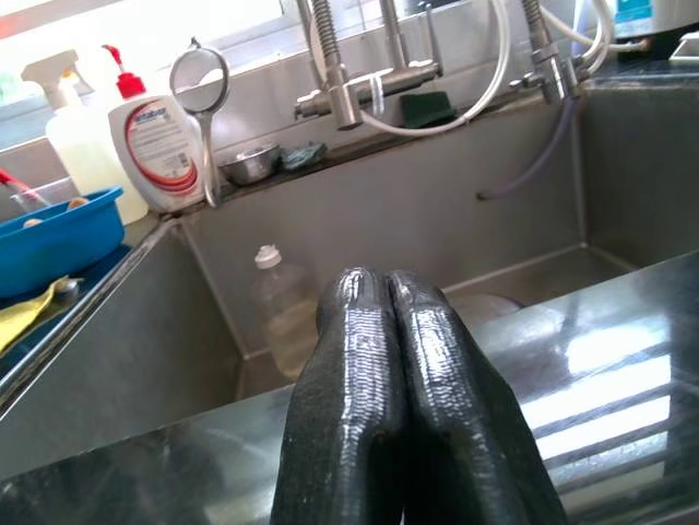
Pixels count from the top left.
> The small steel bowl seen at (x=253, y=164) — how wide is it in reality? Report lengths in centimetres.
3.9 cm
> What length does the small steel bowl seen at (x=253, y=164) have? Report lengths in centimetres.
7.4 cm
